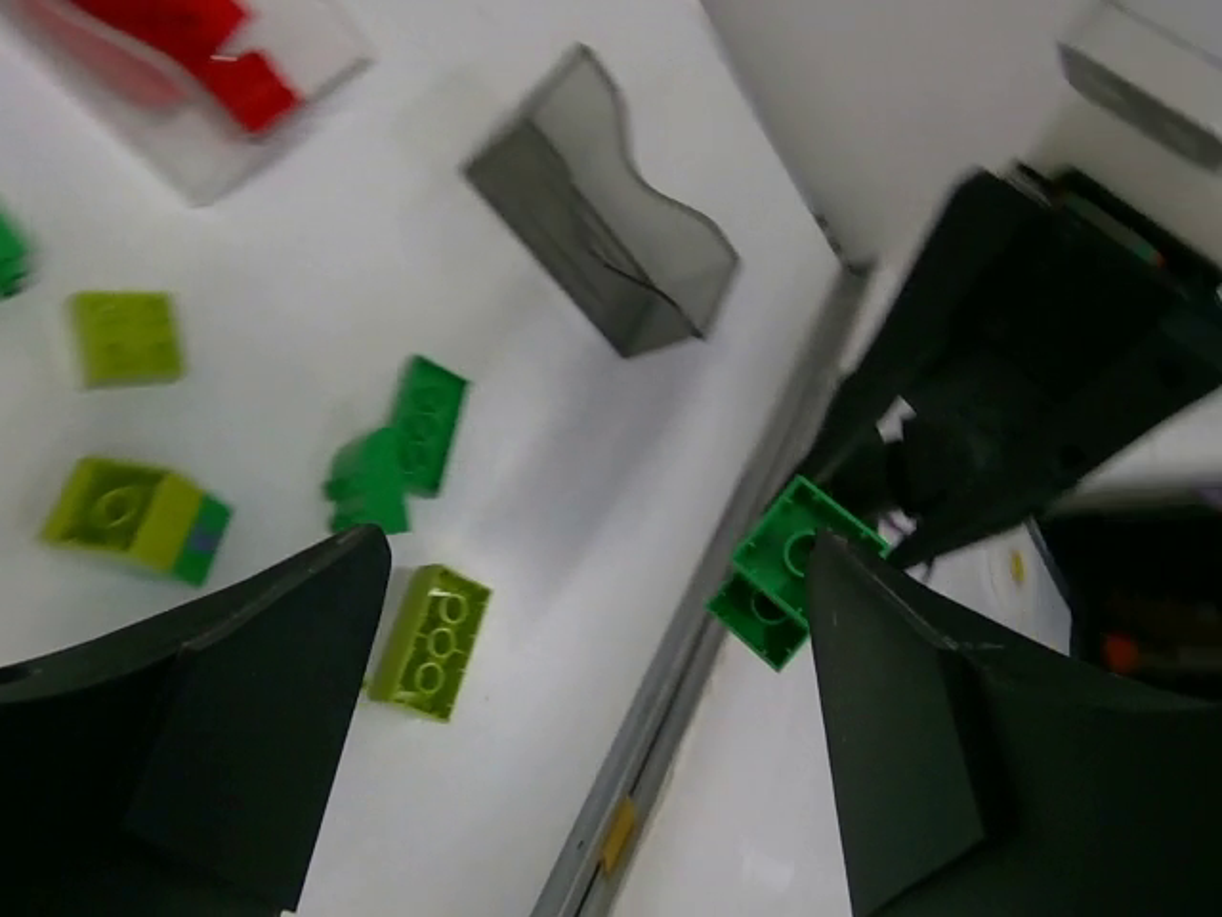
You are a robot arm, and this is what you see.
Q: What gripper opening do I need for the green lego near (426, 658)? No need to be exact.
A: Approximately 4 centimetres
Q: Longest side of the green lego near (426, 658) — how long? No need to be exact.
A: Approximately 6 centimetres
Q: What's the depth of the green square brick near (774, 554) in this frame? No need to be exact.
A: Approximately 21 centimetres
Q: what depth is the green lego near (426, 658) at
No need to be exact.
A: Approximately 33 centimetres
